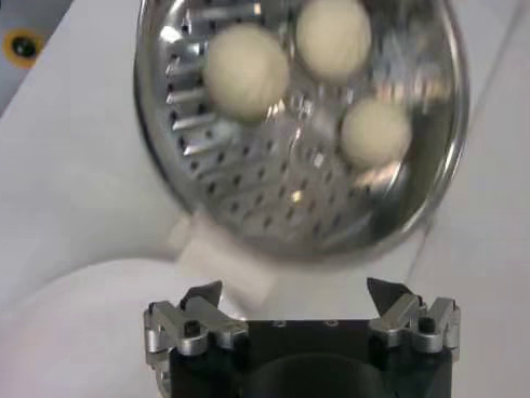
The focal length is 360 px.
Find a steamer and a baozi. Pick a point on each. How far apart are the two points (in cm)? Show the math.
Steamer: pixel (278, 186), depth: about 34.5 cm
Baozi: pixel (246, 70), depth: about 27.5 cm
Offset in the image plane: about 8.9 cm
Depth offset = 34.5 - 27.5 = 7.0 cm
Total distance = sqrt(offset in the image plane^2 + depth offset^2) = sqrt(8.9^2 + 7.0^2) = 11.3 cm
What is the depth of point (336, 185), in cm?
36.8
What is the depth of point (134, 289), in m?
0.423
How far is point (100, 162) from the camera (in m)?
0.417
